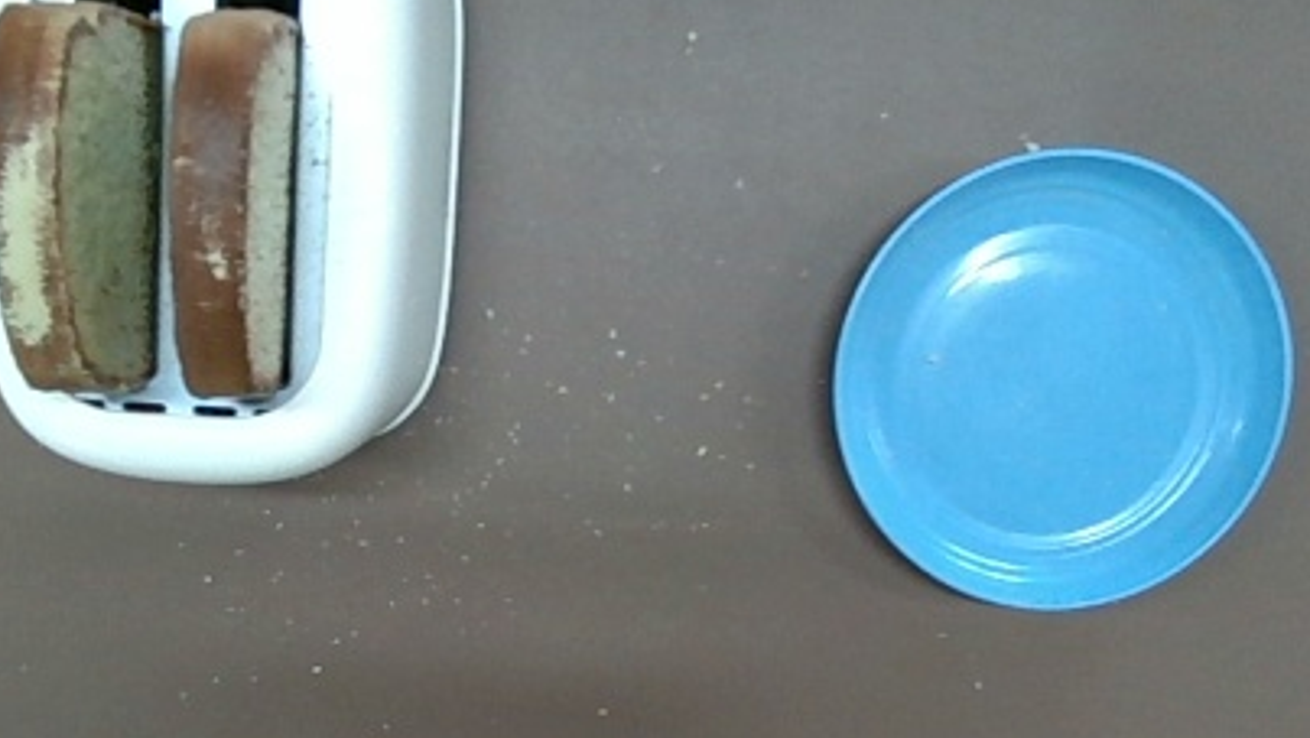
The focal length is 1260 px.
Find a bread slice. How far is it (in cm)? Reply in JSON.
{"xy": [69, 95], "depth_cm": 31.2}
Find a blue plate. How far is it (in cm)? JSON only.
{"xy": [1067, 359], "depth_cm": 55.4}
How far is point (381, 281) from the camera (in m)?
0.39
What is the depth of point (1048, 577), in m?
0.56
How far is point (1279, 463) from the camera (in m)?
0.57
